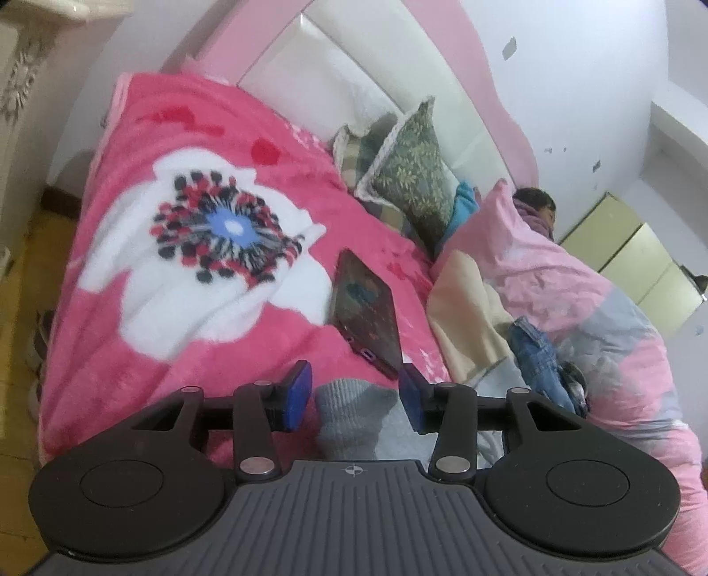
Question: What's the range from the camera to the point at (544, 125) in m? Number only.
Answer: 1.122

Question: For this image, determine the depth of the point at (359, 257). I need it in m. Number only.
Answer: 0.404

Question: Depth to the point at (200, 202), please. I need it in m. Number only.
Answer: 0.220

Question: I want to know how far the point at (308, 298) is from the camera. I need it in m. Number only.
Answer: 0.241

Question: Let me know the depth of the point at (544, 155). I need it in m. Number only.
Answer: 1.276

